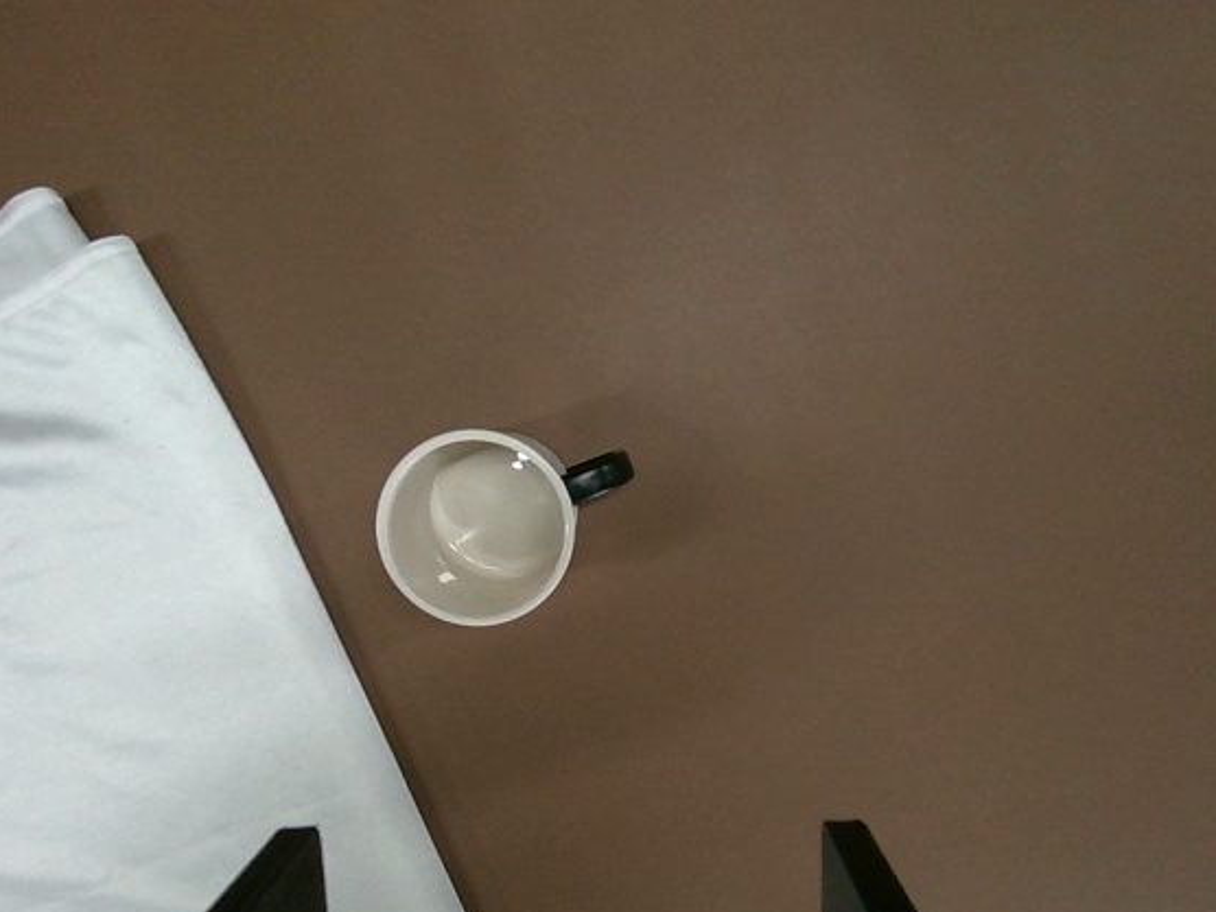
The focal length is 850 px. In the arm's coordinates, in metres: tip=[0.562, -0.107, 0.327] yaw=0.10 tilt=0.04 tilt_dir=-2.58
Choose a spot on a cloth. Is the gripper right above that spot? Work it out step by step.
Cloth: pixel (147, 700)
Going straight down, the gripper lands at: (626, 554)
Error right in the picture ≈ -0.289 m
Error up in the picture ≈ -0.088 m
Picture right, in the arm's axes = (cos(yaw), sin(yaw)) = (cos(0.10), sin(0.10)) = (0.995, 0.100)
Picture up, in the arm's axes = (-sin(yaw), cos(yaw)) = (-0.100, 0.995)
Move = error right × picture right + error up × picture up = -0.289 × (0.995, 0.100) + (-0.088) × (-0.100, 0.995) = (-0.279, -0.116) m
Target = tip + move = (0.562, -0.107) + (-0.279, -0.116) = (0.283, -0.223) m
Length of the move = √((-0.279)² + (-0.116)²) = 0.302 m
Lined up (within 0.02 m)? 0.302 ≥ 0.02, so no
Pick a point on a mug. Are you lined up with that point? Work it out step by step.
Mug: pixel (477, 504)
Going straight down, the gripper lands at: (626, 554)
Error right in the picture ≈ -0.085 m
Error up in the picture ≈ 0.031 m
Picture right, in the arm's axes = (cos(yaw), sin(yaw)) = (cos(0.10), sin(0.10)) = (0.995, 0.100)
Picture up, in the arm's axes = (-sin(yaw), cos(yaw)) = (-0.100, 0.995)
Move = error right × picture right + error up × picture up = -0.085 × (0.995, 0.100) + 0.031 × (-0.100, 0.995) = (-0.088, 0.022) m
Target = tip + move = (0.562, -0.107) + (-0.088, 0.022) = (0.474, -0.085) m
Length of the move = √((-0.088)² + 0.022²) = 0.091 m
Lined up (within 0.02 m)? 0.091 ≥ 0.02, so no
